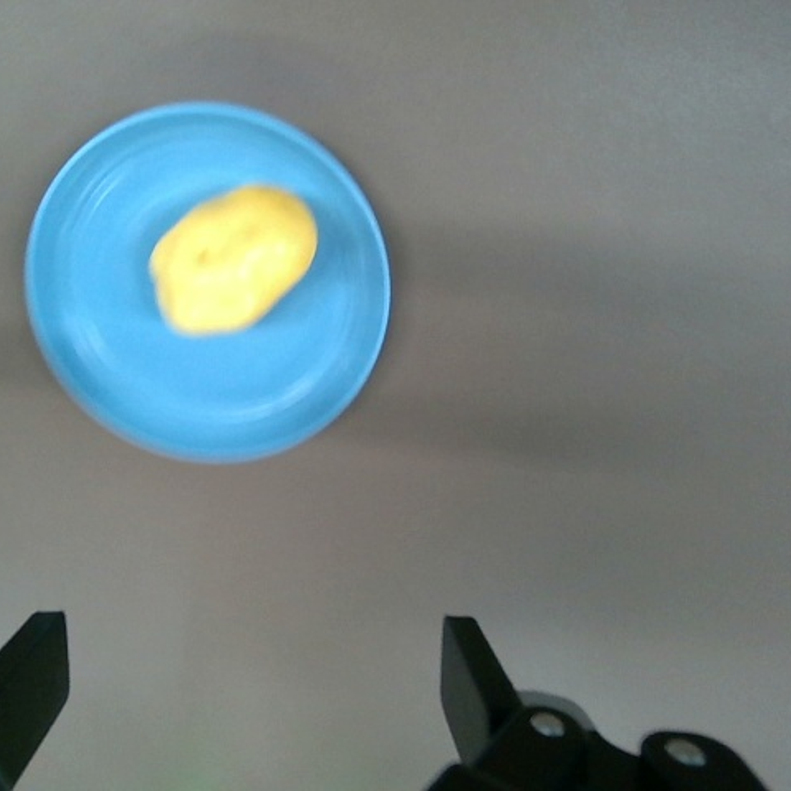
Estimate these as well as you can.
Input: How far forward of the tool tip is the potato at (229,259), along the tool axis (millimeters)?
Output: The potato at (229,259): 160 mm.
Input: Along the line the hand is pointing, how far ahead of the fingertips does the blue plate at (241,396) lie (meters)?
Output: Around 0.232 m forward.
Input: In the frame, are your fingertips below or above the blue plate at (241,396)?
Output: The fingertips appear below the blue plate at (241,396) in the frame.
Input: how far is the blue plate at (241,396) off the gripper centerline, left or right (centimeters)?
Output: Something like 2.4 cm to the left.
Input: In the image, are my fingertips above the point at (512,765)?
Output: Yes.
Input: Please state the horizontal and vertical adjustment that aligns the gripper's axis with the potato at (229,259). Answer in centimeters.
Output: The gripper should go 2.3 cm to the left and 10.9 cm up.
